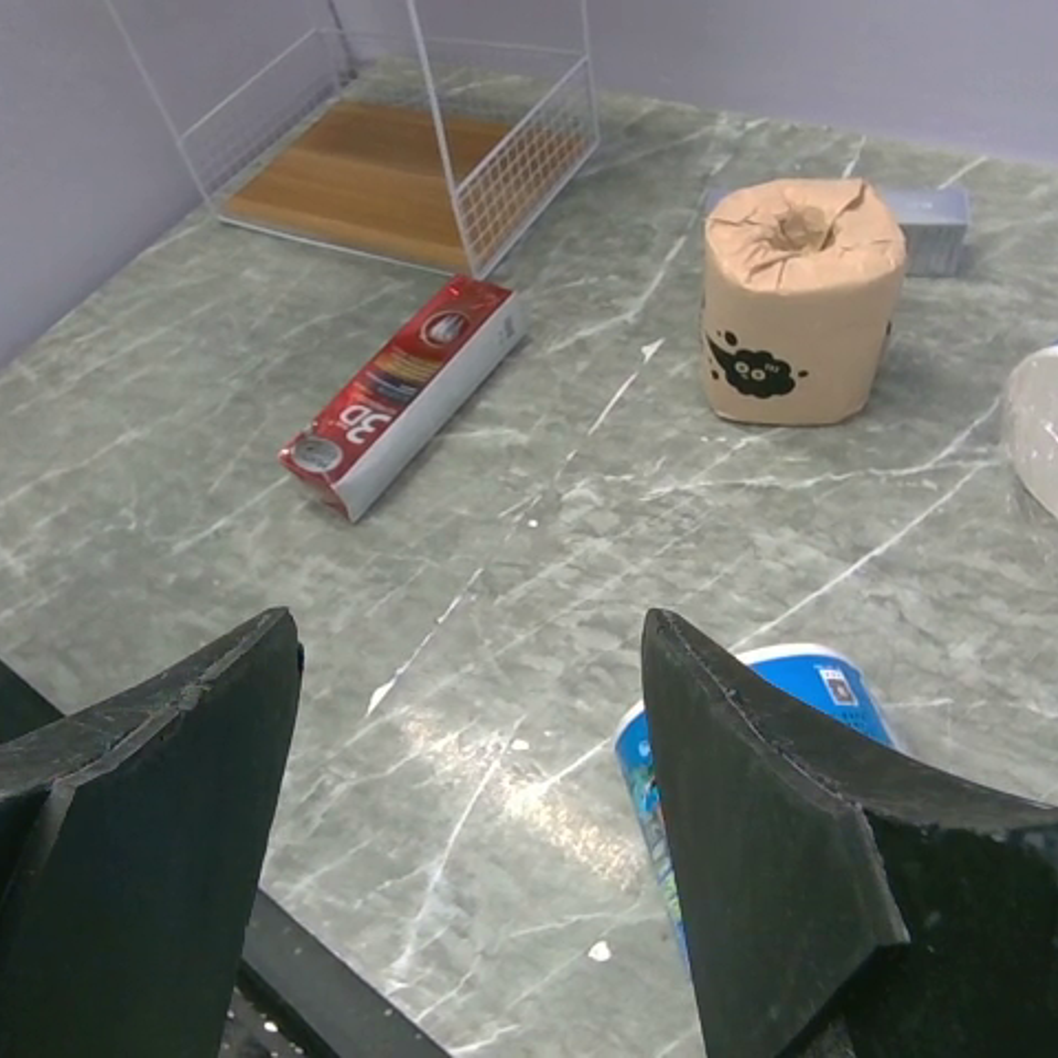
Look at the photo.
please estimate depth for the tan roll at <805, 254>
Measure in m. It's about 0.465m away.
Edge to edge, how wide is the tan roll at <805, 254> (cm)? I'd put it at 10.1cm.
